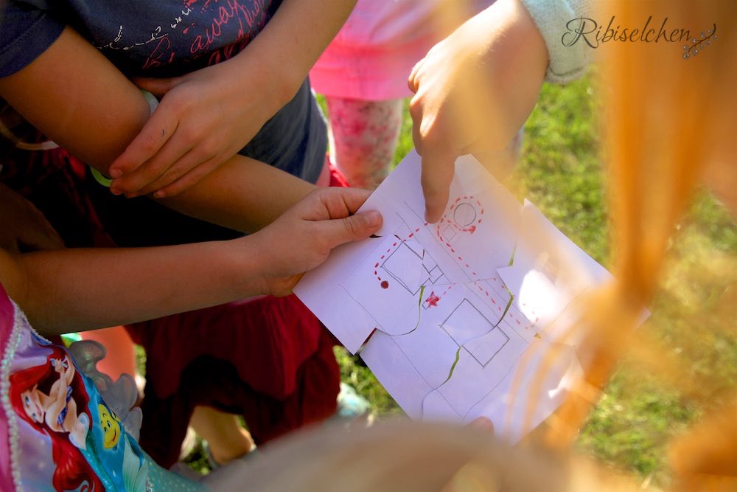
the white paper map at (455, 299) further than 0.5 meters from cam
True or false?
True
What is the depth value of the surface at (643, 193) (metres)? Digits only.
0.503
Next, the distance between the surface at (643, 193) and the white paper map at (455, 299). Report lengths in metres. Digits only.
0.262
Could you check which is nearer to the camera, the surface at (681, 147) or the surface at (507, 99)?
surface at (681, 147)
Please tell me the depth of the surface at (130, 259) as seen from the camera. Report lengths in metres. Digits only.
0.729
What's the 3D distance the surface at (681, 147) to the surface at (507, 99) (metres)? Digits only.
0.263
